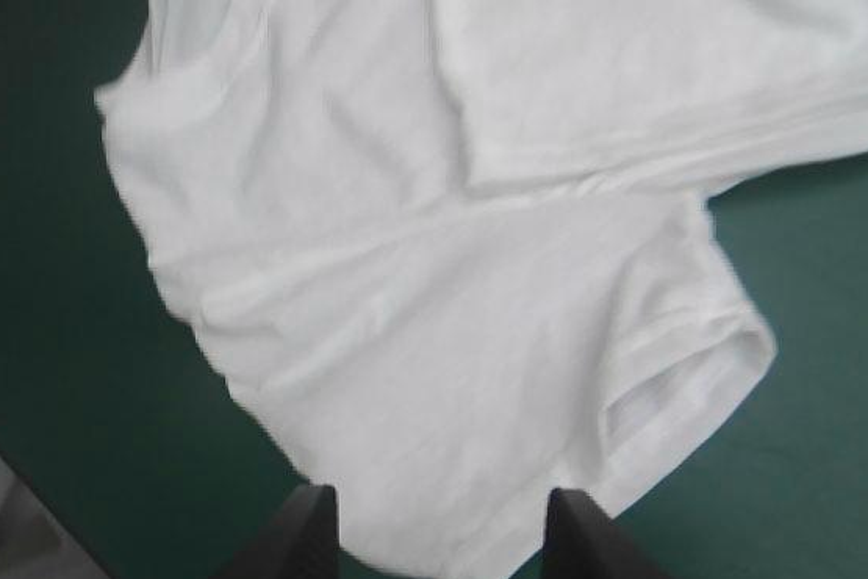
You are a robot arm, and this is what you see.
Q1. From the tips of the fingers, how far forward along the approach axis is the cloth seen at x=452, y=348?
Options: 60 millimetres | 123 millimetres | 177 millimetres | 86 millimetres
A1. 177 millimetres

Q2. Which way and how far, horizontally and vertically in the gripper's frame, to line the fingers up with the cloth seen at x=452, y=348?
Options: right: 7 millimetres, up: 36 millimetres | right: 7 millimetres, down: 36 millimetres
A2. right: 7 millimetres, down: 36 millimetres

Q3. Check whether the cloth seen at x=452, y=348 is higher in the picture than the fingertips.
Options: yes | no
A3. yes

